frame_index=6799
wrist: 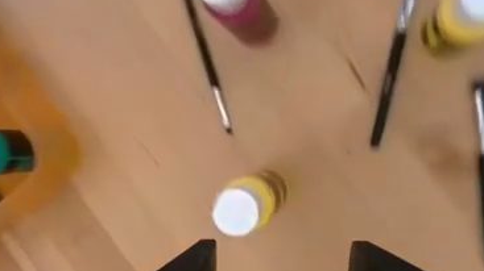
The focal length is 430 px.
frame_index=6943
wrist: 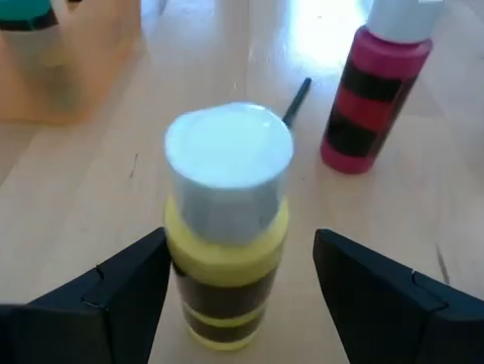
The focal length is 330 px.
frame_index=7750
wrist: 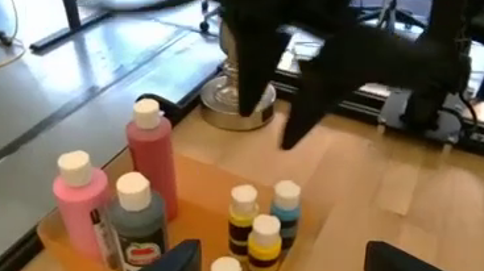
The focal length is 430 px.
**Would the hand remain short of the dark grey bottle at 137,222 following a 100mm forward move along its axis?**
Yes.

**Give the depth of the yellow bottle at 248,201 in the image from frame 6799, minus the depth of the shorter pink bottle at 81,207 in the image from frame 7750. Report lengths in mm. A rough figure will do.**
-157mm.

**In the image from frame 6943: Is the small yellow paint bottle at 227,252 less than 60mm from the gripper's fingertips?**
Yes.

